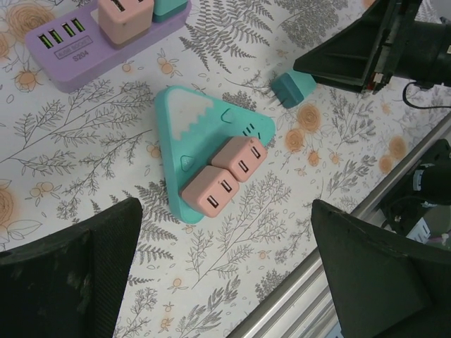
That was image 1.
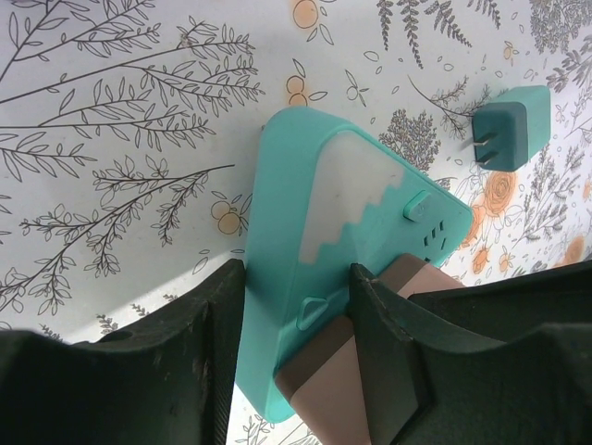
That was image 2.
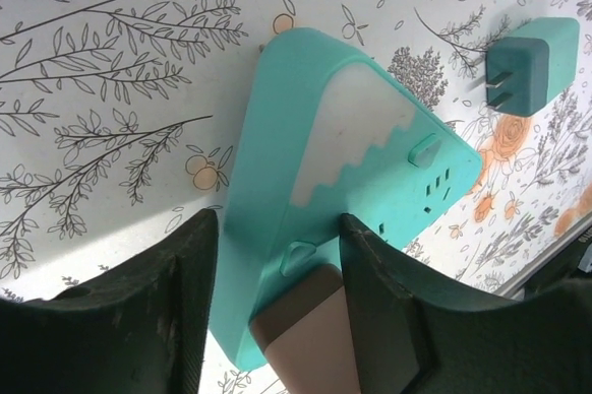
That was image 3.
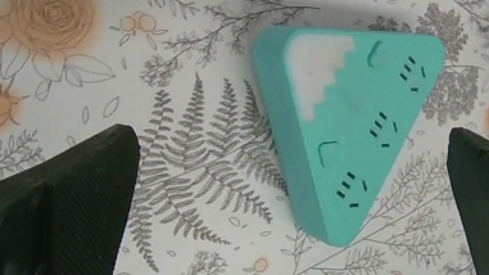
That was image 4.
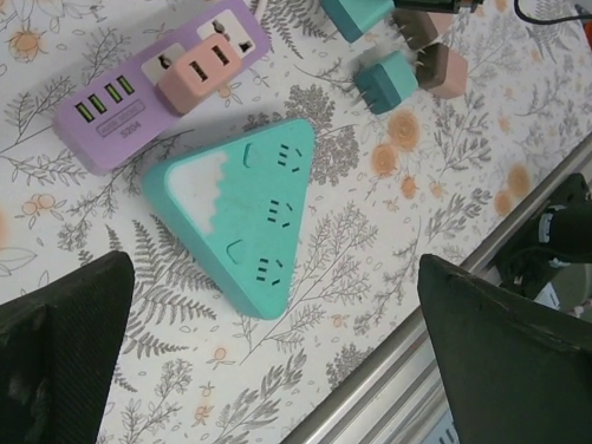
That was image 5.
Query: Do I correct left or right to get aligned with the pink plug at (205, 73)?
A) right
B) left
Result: B) left
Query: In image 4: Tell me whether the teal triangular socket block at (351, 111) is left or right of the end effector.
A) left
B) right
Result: B) right
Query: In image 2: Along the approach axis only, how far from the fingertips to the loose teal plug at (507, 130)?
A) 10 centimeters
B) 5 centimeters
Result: A) 10 centimeters
